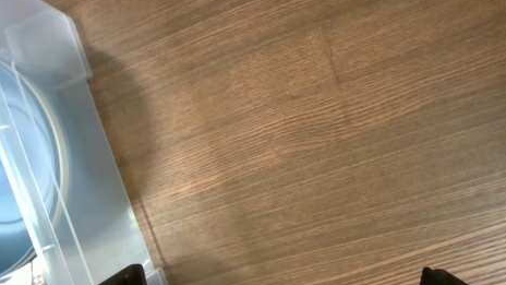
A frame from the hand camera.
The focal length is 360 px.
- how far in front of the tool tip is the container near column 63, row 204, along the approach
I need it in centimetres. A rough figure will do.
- 15 cm
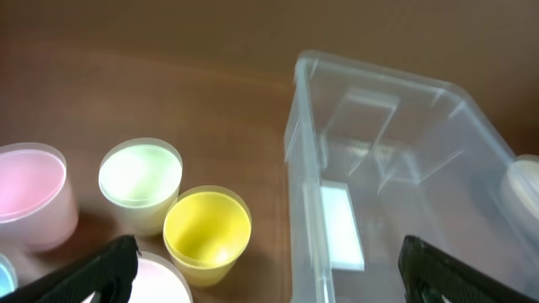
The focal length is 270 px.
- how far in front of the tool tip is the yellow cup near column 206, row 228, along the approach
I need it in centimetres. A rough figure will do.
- 16 cm
